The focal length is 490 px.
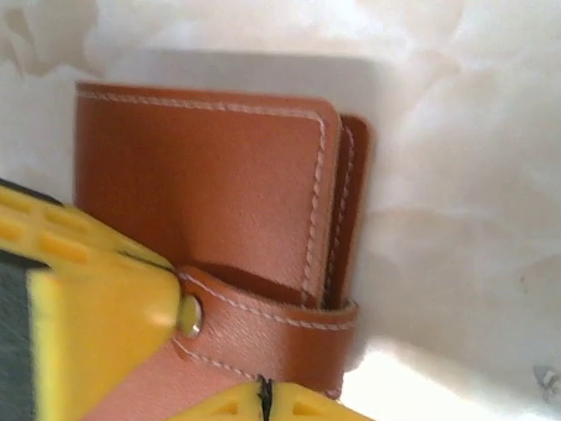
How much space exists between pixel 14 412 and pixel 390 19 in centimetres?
10.5

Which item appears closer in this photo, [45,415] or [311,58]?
[45,415]

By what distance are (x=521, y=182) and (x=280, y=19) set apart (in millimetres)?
63

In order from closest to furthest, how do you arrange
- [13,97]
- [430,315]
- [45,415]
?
1. [45,415]
2. [430,315]
3. [13,97]

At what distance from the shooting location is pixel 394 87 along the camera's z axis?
0.104 metres

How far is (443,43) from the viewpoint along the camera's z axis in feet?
0.325

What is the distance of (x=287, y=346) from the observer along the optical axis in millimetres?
101

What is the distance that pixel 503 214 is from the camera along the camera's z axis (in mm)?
98

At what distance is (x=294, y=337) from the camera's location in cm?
10.1

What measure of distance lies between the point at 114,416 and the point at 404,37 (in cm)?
11.8

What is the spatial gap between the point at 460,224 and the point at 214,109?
0.057 m

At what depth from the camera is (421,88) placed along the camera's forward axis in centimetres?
10.2

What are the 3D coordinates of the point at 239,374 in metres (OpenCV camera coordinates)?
(-0.009, 0.036, 0.106)

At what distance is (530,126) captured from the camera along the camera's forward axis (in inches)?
3.71

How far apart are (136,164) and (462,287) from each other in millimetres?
80

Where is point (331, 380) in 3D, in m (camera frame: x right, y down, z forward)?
(0.011, 0.037, 0.106)

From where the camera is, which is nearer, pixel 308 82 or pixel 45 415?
pixel 45 415

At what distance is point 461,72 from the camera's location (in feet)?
0.323

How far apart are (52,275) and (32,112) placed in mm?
93

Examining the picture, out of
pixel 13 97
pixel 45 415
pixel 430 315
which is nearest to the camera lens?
pixel 45 415

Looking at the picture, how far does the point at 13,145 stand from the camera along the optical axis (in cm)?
15.8

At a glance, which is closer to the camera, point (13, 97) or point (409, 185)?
point (409, 185)

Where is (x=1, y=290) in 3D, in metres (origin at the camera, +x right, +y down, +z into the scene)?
(-0.045, 0.013, 0.077)
